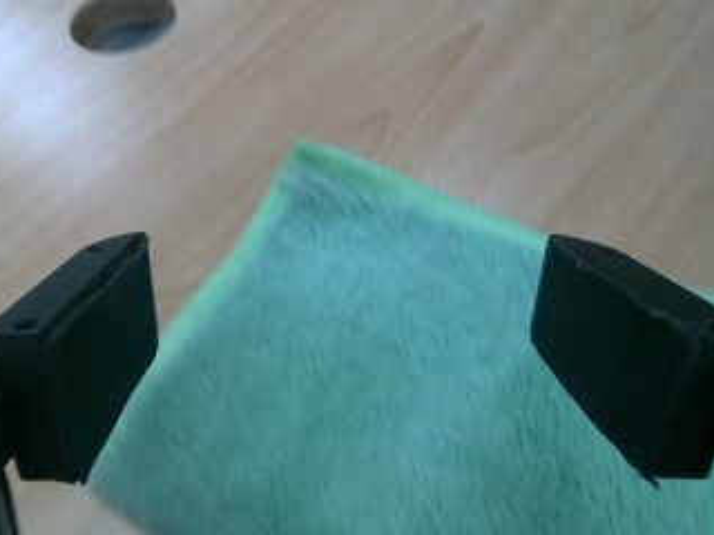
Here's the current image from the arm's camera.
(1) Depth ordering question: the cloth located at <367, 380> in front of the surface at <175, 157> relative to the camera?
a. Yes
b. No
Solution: a
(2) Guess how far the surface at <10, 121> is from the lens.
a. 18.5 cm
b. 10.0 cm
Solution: a
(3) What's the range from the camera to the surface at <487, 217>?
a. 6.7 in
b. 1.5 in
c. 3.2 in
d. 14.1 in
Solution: a
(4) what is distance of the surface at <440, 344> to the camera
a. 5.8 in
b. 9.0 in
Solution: a
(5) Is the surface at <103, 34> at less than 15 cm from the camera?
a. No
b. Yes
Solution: a
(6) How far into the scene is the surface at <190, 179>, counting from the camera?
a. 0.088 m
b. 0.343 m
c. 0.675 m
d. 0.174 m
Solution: d
